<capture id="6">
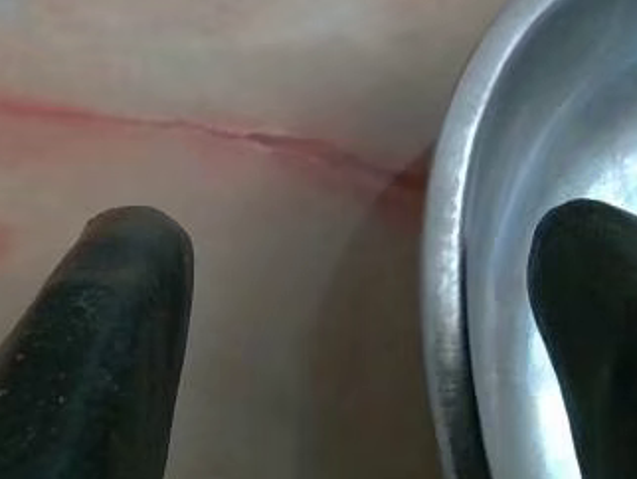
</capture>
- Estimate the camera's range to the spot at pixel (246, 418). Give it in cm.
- Around 11.9 cm
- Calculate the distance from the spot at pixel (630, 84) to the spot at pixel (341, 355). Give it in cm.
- Around 8.0 cm
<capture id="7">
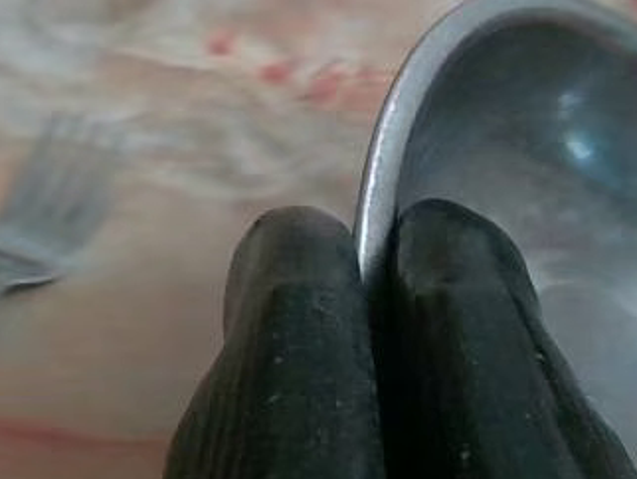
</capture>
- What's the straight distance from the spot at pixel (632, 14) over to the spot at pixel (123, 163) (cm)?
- Around 30.8 cm
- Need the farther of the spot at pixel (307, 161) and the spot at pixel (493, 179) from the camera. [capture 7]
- The spot at pixel (307, 161)
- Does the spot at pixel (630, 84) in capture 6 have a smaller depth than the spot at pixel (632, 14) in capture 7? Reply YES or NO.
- YES
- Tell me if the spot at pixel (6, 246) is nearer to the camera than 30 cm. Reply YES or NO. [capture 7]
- YES
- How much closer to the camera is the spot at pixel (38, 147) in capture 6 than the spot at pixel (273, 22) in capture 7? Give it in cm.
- 17.9 cm
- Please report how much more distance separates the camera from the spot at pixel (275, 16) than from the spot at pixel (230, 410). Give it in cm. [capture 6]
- Around 4.0 cm
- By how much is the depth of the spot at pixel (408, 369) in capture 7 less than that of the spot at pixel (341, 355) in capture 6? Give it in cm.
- 5.6 cm
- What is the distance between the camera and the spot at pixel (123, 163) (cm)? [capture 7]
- Around 23.3 cm
